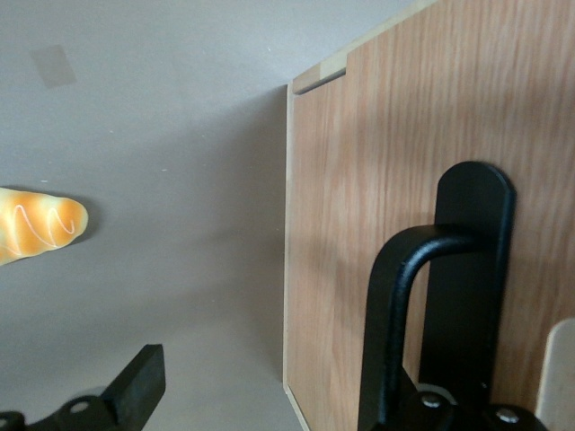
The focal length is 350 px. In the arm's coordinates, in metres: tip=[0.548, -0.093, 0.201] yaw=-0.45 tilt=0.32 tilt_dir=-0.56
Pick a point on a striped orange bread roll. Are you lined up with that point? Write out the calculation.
Striped orange bread roll: at (39, 222)
Where the gripper would land: (214, 236)
Gap right in the picture ≈ -0.138 m
Gap up in the picture ≈ 0.030 m
Picture right, in the arm's axes = (cos(yaw), sin(yaw)) = (cos(-0.45), sin(-0.45)) = (0.900, -0.435)
Picture up, in the arm's axes = (-sin(yaw), cos(yaw)) = (0.435, 0.900)
Move = gap right × picture right + gap up × picture up = -0.138 × (0.900, -0.435) + 0.030 × (0.435, 0.900) = (-0.111, 0.087) m
Goal = tip + move = (0.548, -0.093) + (-0.111, 0.087) = (0.437, -0.006) m
Distance to move = √((-0.111)² + 0.087²) = 0.141 m
Lined up (within 0.02 m)? 0.141 ≥ 0.02, so no
